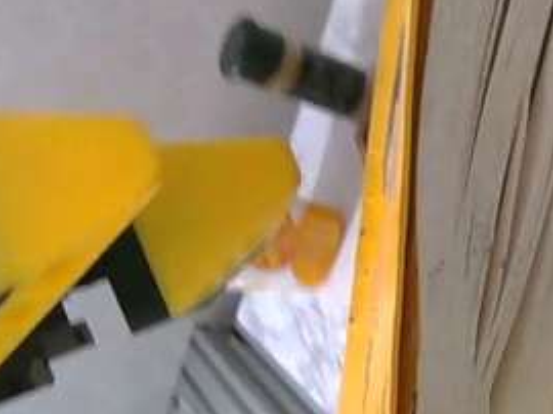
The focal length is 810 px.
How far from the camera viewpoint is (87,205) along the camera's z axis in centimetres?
15.2

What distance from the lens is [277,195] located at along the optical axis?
0.245 metres

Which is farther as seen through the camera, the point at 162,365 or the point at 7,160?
the point at 162,365

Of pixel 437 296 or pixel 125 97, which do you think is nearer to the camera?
pixel 437 296

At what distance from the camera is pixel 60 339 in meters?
0.246

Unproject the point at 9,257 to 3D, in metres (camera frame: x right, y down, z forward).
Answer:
(-0.045, 0.009, 0.145)

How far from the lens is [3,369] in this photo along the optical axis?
0.680 ft

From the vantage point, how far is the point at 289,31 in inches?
28.05

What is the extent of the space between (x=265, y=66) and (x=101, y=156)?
1.202 ft

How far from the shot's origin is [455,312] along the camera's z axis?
0.077 meters

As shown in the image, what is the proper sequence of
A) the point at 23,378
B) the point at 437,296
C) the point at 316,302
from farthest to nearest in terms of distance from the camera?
the point at 316,302
the point at 23,378
the point at 437,296

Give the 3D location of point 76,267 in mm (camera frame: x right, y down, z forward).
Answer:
(-37, 12, 158)

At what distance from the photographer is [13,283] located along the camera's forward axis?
0.145 m

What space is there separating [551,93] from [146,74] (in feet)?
2.019

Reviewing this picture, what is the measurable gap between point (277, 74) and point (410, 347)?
450 millimetres

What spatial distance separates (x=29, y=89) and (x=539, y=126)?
0.608m

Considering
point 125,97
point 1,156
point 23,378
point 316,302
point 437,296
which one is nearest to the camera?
point 437,296

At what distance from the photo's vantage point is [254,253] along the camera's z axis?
0.828ft

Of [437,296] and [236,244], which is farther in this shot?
[236,244]

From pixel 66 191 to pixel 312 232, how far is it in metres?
0.399

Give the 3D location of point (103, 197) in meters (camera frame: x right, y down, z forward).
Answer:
(-0.031, -0.001, 0.154)

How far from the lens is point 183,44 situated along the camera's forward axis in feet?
2.243
